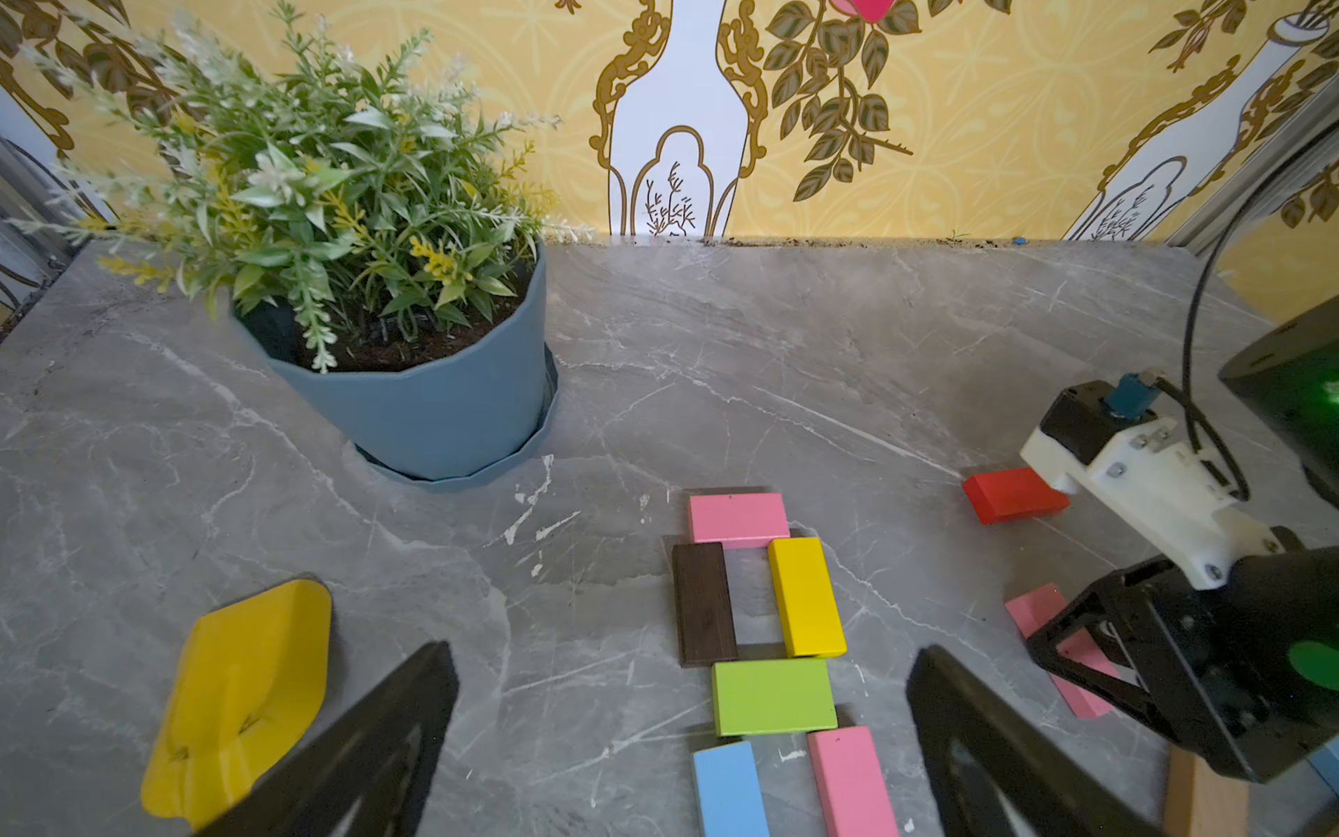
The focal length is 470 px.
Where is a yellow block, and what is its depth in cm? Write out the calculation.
Pixel: (806, 602)
Edge pixels: (777, 603), (833, 592)
Size in the image = √((833 - 777)² + (603 - 592)²) = 57 px
True size ≈ 3.3 cm
Distance from the camera = focal length · true size / size in the image = 470 · 3.3 / 57 = 27.2 cm
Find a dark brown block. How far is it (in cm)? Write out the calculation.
Pixel: (708, 646)
Edge pixels: (675, 606), (730, 601)
Size in the image = √((730 - 675)² + (606 - 601)²) = 55 px
True size ≈ 3.0 cm
Distance from the camera = focal length · true size / size in the image = 470 · 3.0 / 55 = 25.6 cm
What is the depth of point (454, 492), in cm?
29.3
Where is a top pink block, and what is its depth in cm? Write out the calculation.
Pixel: (741, 521)
Edge pixels: (690, 523), (787, 519)
Size in the image = √((787 - 690)² + (523 - 519)²) = 97 px
True size ≈ 6.0 cm
Distance from the camera = focal length · true size / size in the image = 470 · 6.0 / 97 = 29.1 cm
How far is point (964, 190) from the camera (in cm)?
50.7
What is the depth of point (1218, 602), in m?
0.192
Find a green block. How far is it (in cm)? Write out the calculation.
Pixel: (774, 695)
Edge pixels: (714, 700), (831, 693)
Size in the image = √((831 - 714)² + (700 - 693)²) = 117 px
True size ≈ 6.0 cm
Distance from the camera = focal length · true size / size in the image = 470 · 6.0 / 117 = 24.1 cm
